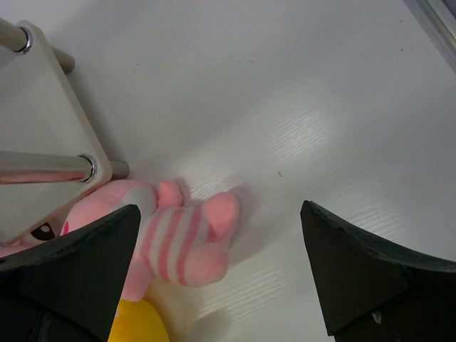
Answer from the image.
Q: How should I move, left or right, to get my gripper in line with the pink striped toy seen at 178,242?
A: Left.
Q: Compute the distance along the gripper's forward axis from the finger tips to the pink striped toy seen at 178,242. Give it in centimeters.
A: 3.6cm.
